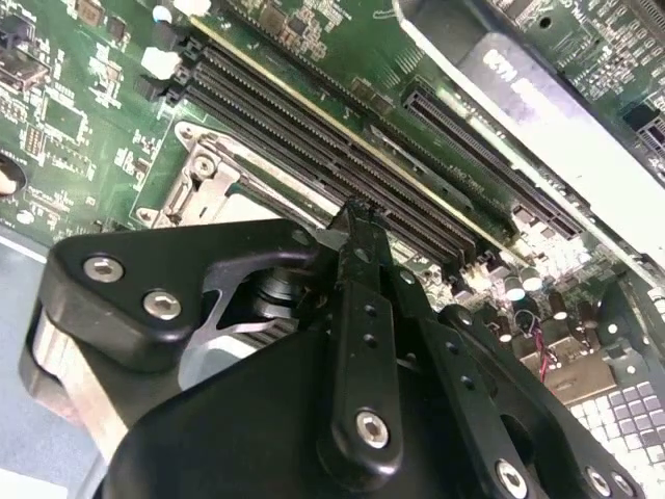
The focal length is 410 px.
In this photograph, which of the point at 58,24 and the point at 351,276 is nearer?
the point at 351,276

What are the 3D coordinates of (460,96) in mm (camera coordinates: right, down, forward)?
(23, -27, 74)

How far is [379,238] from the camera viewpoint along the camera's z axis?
14.0 centimetres

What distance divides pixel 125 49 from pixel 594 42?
156mm

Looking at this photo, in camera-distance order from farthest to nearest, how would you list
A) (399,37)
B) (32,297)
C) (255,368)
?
(32,297) → (399,37) → (255,368)

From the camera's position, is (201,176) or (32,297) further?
(32,297)

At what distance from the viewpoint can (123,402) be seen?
0.063 meters

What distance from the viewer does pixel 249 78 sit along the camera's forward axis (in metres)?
0.144

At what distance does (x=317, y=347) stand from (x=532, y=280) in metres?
0.137

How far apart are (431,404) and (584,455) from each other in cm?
3.2

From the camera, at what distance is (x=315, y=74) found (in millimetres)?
139

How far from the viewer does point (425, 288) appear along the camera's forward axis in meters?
0.207

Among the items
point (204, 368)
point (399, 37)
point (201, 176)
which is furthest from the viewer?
point (204, 368)

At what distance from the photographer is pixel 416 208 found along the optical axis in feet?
0.569

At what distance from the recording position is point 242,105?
0.498ft

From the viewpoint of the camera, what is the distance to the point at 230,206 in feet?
0.584

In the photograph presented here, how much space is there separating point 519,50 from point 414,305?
6.5cm

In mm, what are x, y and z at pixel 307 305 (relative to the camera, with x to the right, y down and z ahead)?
(-6, 15, 111)

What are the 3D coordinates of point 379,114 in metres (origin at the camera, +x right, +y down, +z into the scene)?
(0.018, -0.048, 0.150)

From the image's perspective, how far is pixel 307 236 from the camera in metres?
0.113

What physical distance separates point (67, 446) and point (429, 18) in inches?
8.63

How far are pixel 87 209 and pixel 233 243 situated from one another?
5.80 inches

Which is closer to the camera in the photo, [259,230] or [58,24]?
[259,230]
